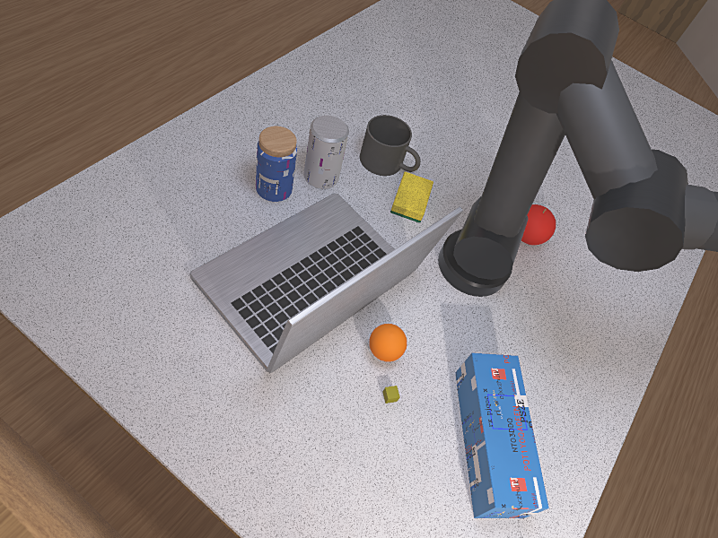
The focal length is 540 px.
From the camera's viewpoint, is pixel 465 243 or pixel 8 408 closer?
pixel 465 243

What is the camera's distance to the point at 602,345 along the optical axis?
0.904m

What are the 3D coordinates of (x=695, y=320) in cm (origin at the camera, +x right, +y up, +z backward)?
(124.0, -19.0, -198.0)

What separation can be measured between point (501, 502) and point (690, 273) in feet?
2.177

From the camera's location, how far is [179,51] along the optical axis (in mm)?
2291

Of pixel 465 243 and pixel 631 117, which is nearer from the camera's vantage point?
pixel 631 117

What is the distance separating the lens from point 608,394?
0.853m

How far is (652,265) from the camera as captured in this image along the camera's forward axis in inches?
23.33

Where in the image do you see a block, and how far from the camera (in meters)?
[390, 394], 0.766 meters

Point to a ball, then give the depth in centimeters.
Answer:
(388,342), 77.2 centimeters

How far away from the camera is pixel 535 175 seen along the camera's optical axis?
71.7 cm

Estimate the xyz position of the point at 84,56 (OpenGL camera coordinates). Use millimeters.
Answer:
(-1107, 857, -2166)

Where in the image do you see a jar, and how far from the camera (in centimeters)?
[275,163], 86.3 centimeters

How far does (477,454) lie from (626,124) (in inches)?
17.49

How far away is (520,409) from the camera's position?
729 mm

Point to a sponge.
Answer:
(412, 197)

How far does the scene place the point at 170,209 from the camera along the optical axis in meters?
0.897

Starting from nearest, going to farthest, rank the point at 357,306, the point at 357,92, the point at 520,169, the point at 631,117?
the point at 631,117 < the point at 520,169 < the point at 357,306 < the point at 357,92

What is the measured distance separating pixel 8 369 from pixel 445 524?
1287mm

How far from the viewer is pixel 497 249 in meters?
0.815

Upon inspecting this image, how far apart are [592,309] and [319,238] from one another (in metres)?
0.494
